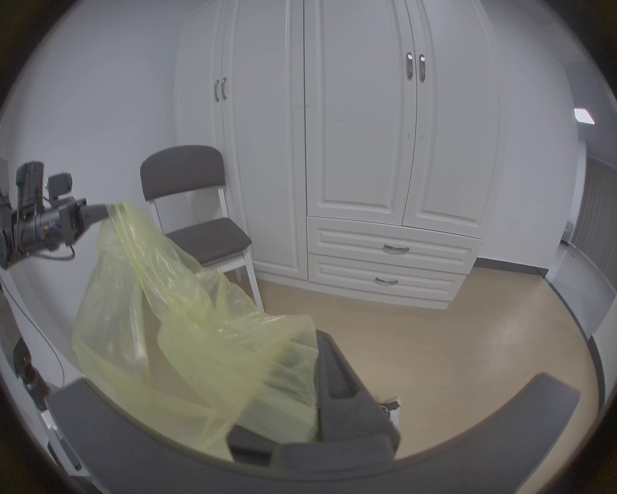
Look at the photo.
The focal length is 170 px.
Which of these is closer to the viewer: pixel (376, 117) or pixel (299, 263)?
Pixel (376, 117), by the look of it.
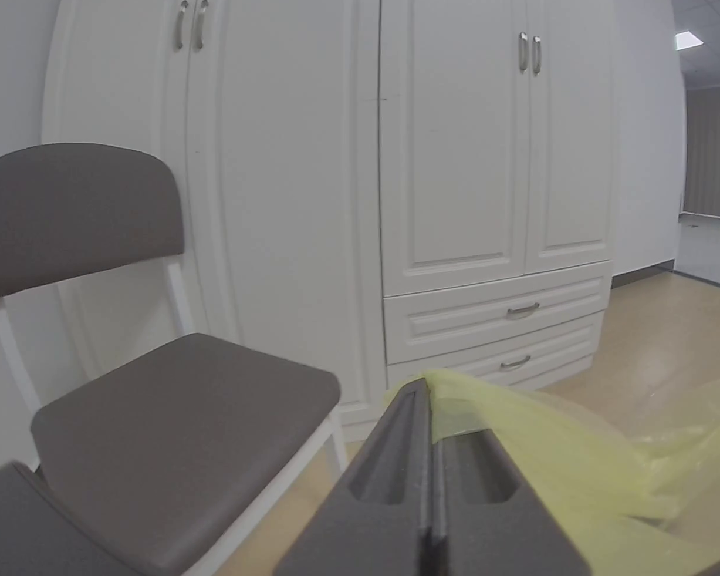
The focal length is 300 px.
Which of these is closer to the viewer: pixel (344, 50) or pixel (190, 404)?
Pixel (190, 404), by the look of it.
